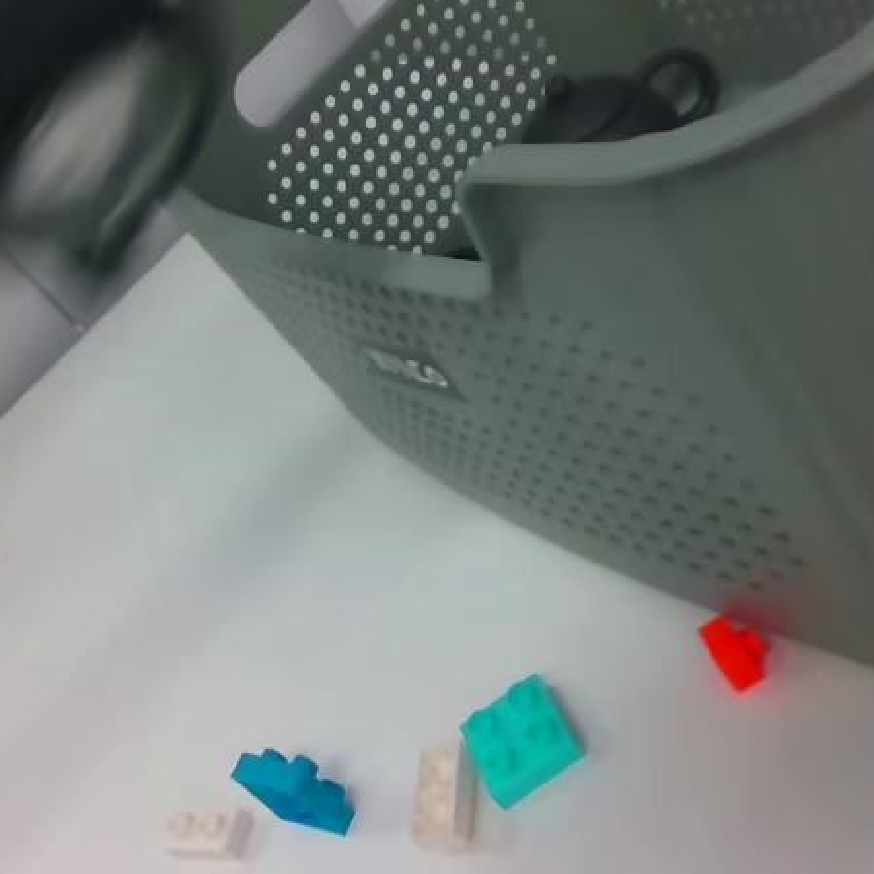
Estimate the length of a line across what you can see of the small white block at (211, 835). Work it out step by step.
Actual size: about 3.1 cm
Edges: (168, 835), (248, 835)
Size in the image = 248 - 168 = 80 px
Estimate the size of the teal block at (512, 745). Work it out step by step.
Actual size: about 3.1 cm
Edges: (478, 769), (559, 715)
Size in the image = sqrt((559 - 478)^2 + (769 - 715)^2) = 97 px
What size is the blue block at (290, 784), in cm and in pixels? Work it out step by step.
Actual size: about 4.2 cm
Edges: (251, 753), (347, 830)
Size in the image = sqrt((347 - 251)^2 + (830 - 753)^2) = 123 px
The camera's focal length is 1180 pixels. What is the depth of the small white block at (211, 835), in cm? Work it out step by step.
Depth = focal length * actual size / size in the image = 1180 * 3.1 / 80 = 45.7 cm
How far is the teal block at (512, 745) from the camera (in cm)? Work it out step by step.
Depth = focal length * actual size / size in the image = 1180 * 3.1 / 97 = 37.7 cm
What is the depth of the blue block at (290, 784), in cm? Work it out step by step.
Depth = focal length * actual size / size in the image = 1180 * 4.2 / 123 = 40.3 cm
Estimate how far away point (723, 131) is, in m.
0.189
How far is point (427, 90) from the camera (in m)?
0.545
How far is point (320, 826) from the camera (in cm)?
40.5
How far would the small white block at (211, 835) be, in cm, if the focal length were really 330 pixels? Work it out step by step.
Depth = focal length * actual size / size in the image = 330 * 3.1 / 80 = 12.8 cm
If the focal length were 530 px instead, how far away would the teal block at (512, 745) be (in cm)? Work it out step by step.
Depth = focal length * actual size / size in the image = 530 * 3.1 / 97 = 16.9 cm
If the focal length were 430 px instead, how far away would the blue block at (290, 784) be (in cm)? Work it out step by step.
Depth = focal length * actual size / size in the image = 430 * 4.2 / 123 = 14.7 cm
